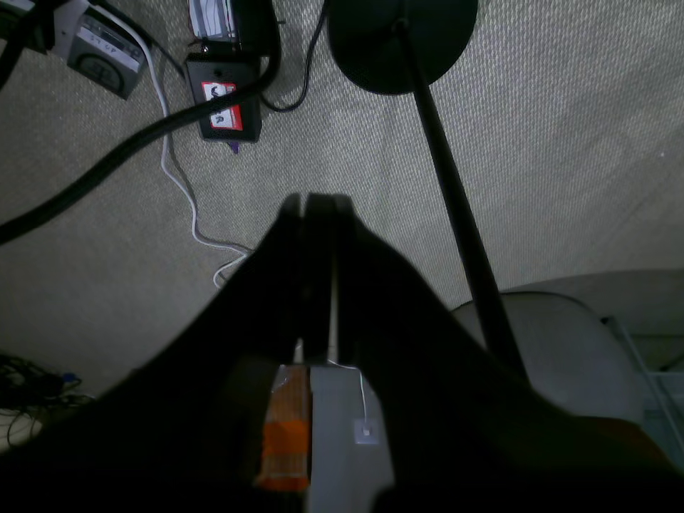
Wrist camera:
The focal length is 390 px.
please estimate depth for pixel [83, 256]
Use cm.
Approximately 99.8 cm
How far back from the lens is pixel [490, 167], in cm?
Approximately 83.1 cm
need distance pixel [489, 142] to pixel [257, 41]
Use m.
Approximately 0.475 m
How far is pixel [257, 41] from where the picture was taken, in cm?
Approximately 59.3 cm
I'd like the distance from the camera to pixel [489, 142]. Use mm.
Approximately 786 mm
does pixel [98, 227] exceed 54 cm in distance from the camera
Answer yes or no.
Yes
